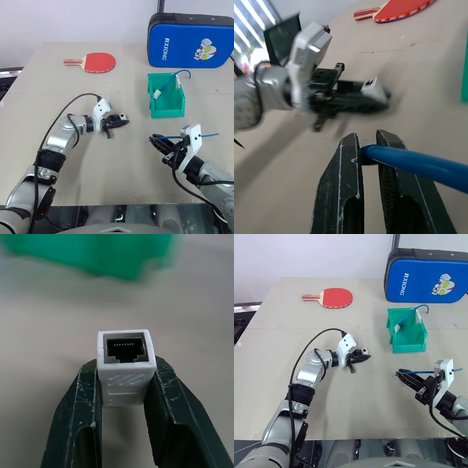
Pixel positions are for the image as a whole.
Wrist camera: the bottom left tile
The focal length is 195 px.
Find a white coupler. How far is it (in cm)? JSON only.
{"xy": [125, 363], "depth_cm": 7.1}
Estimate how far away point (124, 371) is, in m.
0.070
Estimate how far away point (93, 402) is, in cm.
6.3
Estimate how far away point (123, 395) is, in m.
0.083
